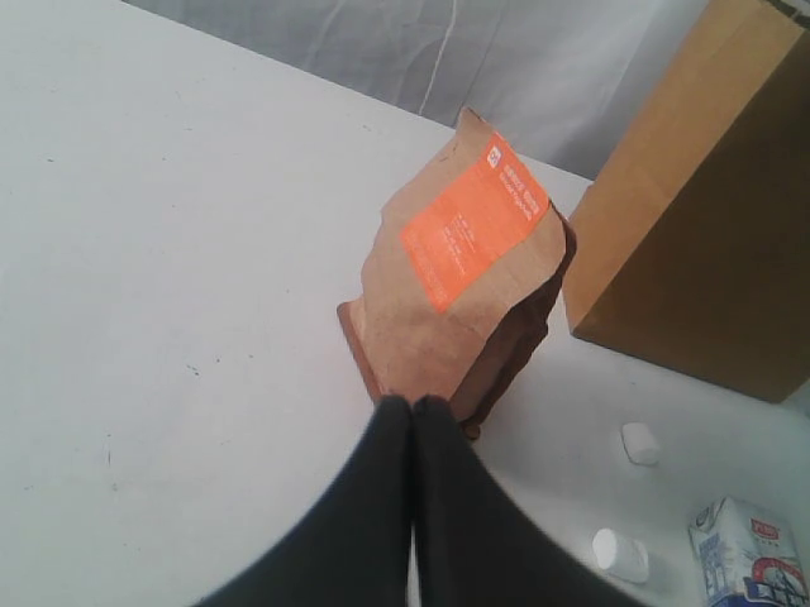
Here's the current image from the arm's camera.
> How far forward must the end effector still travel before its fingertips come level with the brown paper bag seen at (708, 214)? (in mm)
308 mm.
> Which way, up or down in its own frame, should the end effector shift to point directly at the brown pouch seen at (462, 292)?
Down.
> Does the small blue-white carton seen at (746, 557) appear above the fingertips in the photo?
No.
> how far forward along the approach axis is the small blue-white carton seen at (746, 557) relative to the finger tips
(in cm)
18.8 cm.
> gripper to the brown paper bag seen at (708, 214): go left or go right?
Right.
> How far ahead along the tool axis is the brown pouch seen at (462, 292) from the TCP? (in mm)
206 mm.
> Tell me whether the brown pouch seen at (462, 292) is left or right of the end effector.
Right.
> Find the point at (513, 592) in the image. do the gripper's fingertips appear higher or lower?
Higher.
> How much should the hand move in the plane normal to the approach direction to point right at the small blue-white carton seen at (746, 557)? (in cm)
Right: 20.0 cm; down: 21.4 cm.
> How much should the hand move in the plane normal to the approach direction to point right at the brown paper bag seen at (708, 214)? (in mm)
Right: 202 mm; down: 38 mm.
